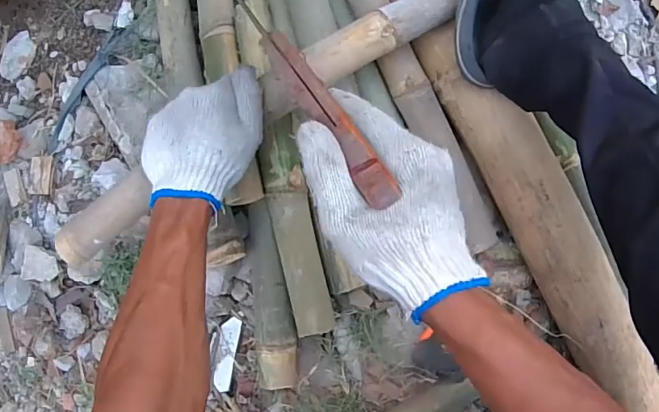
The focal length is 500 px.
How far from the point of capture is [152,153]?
42.2 centimetres

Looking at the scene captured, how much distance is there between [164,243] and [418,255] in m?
0.190

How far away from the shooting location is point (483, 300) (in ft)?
0.964

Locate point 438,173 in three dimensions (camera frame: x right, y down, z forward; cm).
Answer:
(6.7, -2.1, 30.5)

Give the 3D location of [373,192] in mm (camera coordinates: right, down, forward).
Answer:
(26, -8, 296)

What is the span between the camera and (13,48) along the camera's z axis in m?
0.610

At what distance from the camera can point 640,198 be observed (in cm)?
32.8

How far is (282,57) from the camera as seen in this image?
0.345 m

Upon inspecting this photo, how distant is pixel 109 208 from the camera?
450mm

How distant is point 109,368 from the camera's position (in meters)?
0.289

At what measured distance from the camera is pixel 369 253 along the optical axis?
0.299 metres

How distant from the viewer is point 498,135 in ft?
1.590

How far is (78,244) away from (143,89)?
0.232 meters

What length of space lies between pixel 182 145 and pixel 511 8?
30.9cm

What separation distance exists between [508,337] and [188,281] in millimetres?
226

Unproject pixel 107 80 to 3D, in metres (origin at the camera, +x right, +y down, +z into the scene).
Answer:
(-0.293, -0.168, 0.594)
